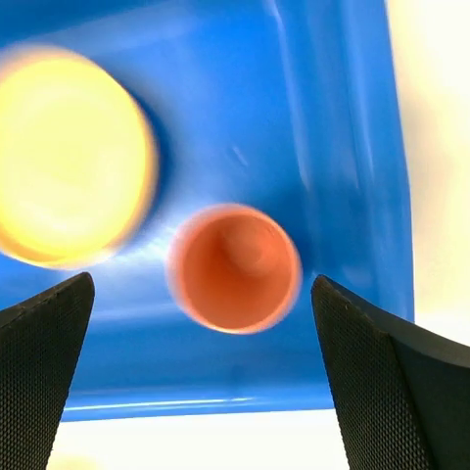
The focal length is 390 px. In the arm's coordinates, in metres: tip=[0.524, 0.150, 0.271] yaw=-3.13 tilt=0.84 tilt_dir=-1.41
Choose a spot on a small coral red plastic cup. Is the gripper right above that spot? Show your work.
Small coral red plastic cup: at (234, 264)
Going straight down, the gripper lands at: (247, 244)
Offset right in the picture ≈ -0.011 m
Offset up in the picture ≈ -0.019 m
Picture right, in the arm's axes = (cos(yaw), sin(yaw)) = (cos(-3.13), sin(-3.13)) = (-1.000, -0.012)
Picture up, in the arm's axes = (-sin(yaw), cos(yaw)) = (0.012, -1.000)
Move = offset right × picture right + offset up × picture up = -0.011 × (-1.000, -0.012) + (-0.019) × (0.012, -1.000) = (0.011, 0.019) m
Target = tip + move = (0.524, 0.150) + (0.011, 0.019) = (0.535, 0.169) m
Distance to move = √(0.011² + 0.019²) = 0.022 m
Lined up (within 0.02 m)? 0.022 ≥ 0.02, so no
